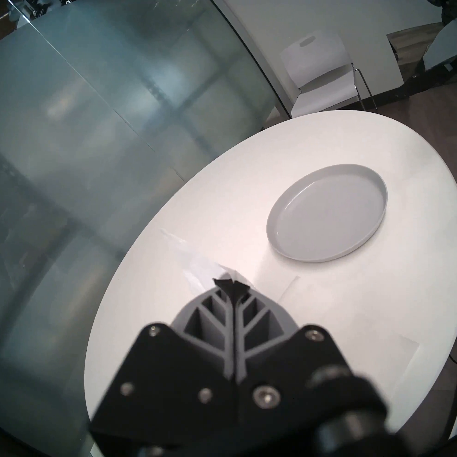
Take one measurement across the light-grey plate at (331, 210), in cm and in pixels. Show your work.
Actual span ≈ 18.1 cm
Edge pixels: (273, 247), (383, 181)
Apparent span = sqrt((383 - 273)^2 + (247 - 181)^2) = 128 px
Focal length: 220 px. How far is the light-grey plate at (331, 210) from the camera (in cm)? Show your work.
Depth = focal length * actual span / apparent span = 220 * 18.1 / 128 = 31.1 cm
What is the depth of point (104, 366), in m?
0.435
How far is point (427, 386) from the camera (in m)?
0.142
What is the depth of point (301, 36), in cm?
146.6
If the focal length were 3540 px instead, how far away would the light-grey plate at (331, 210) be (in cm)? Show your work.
Depth = focal length * actual span / apparent span = 3540 * 18.1 / 128 = 500.6 cm
